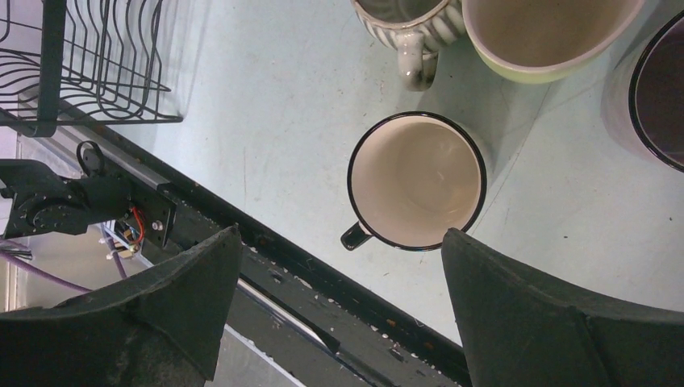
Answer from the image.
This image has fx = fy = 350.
Distance of the surface at [287, 66] from the lens? Use a full sentence.
From where the picture was taken, the surface at [287, 66] is about 35.6 cm away.

Given the surface at [317, 207] and the surface at [583, 312], return the one farther from the camera. Use a full sentence.
Looking at the surface at [317, 207] and the surface at [583, 312], the one further back is the surface at [317, 207].

Guess how far the surface at [541, 130] is from the lens. Use a full sentence.
The surface at [541, 130] appears at a camera distance of 26.5 cm.

If I'm looking through this camera, how far away is the surface at [240, 355]? Use a full sentence.
The surface at [240, 355] has a depth from the camera of 44.8 cm.

i need the depth for the surface at [406, 104]
Use a full sentence.
The surface at [406, 104] has a depth from the camera of 30.8 cm.

